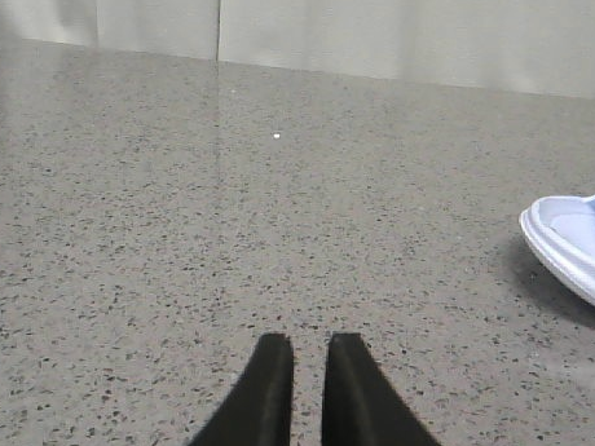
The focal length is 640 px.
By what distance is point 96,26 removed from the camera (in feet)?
2.062

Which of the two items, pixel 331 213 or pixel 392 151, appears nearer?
pixel 331 213

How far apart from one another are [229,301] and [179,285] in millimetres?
25

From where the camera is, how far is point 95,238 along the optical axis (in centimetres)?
30.8

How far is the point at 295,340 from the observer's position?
0.819ft

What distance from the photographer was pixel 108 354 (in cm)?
23.6

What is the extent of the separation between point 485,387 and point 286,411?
16.6 centimetres

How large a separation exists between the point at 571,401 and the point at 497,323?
0.151 feet

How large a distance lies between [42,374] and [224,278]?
8.6cm

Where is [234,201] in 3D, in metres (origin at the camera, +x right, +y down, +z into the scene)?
(-0.035, -0.012, 0.354)

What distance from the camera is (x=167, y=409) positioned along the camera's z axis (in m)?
0.215

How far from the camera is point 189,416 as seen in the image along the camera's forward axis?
8.36 inches

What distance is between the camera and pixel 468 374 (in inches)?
9.45

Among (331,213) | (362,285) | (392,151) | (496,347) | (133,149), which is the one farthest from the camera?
(392,151)

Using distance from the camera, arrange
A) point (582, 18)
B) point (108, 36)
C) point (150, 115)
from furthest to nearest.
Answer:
point (108, 36) → point (582, 18) → point (150, 115)

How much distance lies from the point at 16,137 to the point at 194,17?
0.830 ft

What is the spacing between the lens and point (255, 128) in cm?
46.0

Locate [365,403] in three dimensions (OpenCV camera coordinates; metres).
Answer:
(0.009, 0.025, 0.088)

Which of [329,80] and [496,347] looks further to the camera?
[329,80]

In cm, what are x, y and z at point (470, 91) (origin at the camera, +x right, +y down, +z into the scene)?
(16.3, -12.5, 59.5)

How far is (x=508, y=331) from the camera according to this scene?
0.265m

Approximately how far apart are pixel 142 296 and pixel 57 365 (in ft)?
0.157

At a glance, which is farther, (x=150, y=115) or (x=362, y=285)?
(x=150, y=115)
